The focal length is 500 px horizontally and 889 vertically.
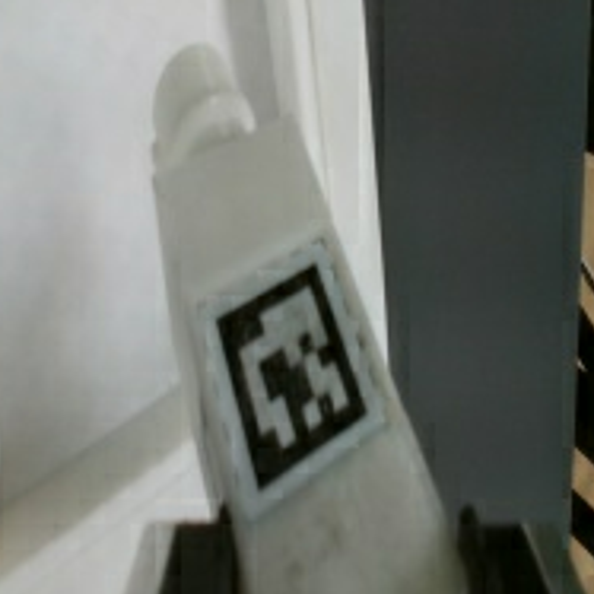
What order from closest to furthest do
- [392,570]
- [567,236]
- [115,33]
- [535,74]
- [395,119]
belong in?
1. [392,570]
2. [115,33]
3. [395,119]
4. [535,74]
5. [567,236]

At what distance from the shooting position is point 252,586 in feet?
0.236

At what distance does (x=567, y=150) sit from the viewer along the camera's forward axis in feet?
0.931

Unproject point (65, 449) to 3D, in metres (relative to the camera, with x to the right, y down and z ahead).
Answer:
(-0.087, 0.032, 0.193)

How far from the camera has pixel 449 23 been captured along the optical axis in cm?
23.2

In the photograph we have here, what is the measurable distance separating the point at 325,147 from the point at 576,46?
174 mm

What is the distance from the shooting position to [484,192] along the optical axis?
0.262 meters

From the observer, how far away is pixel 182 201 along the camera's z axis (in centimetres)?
9.3

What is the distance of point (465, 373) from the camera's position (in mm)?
281

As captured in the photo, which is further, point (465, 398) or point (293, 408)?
point (465, 398)

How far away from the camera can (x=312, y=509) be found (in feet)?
0.247

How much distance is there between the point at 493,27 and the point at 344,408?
8.04 inches

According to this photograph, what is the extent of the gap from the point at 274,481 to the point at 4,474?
0.494 ft

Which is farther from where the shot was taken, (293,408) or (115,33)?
(115,33)

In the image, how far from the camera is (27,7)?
16.2 cm

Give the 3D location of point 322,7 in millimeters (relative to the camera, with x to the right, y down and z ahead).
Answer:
(9, -57, 174)

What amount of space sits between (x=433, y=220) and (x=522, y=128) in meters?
0.061

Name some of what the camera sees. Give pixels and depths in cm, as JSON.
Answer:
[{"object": "leg", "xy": [287, 354], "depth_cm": 8.3}]
